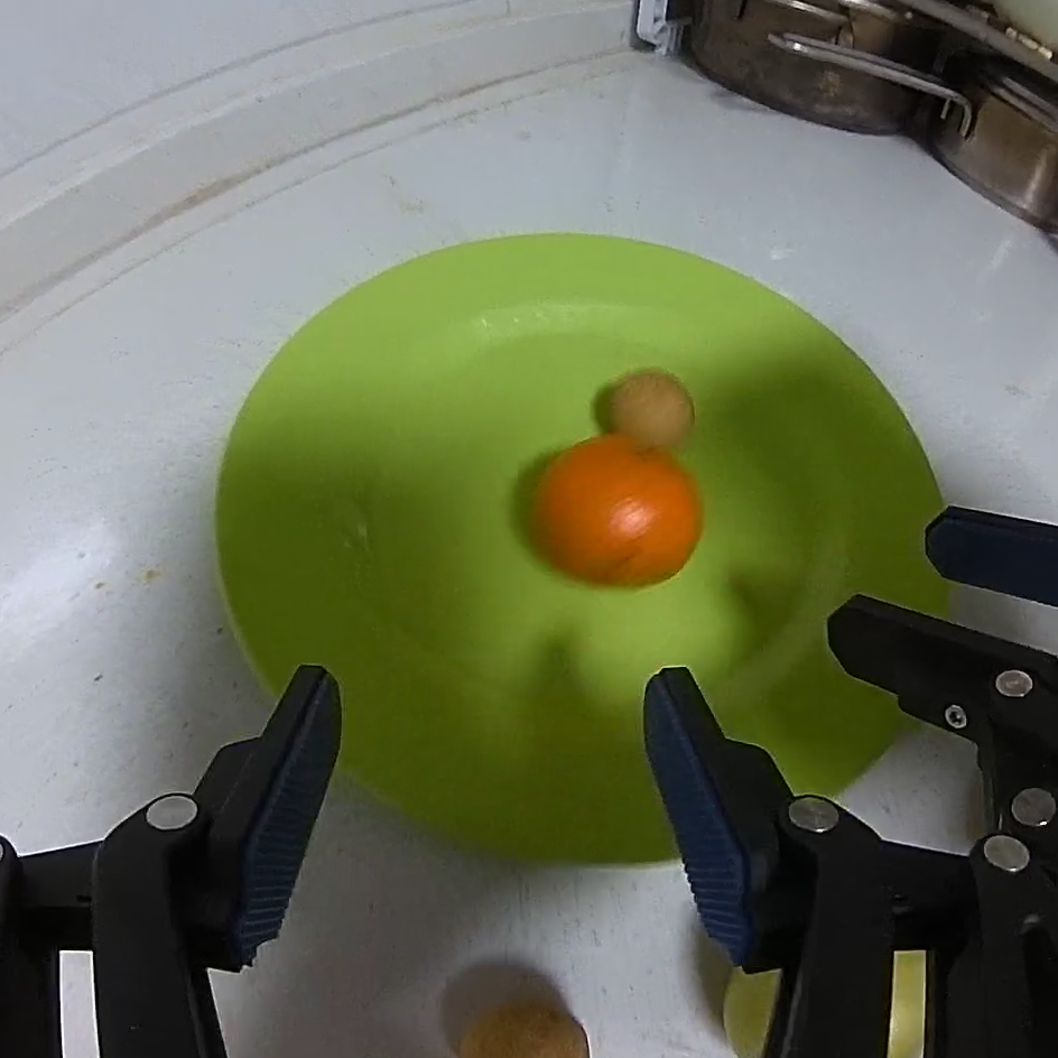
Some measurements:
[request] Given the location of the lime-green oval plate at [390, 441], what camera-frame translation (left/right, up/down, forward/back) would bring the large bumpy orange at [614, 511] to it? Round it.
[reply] left: 6 cm, up: 2 cm, forward: 5 cm
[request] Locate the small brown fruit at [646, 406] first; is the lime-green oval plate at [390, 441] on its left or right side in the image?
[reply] left
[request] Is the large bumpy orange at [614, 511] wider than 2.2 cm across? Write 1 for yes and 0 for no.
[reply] 1
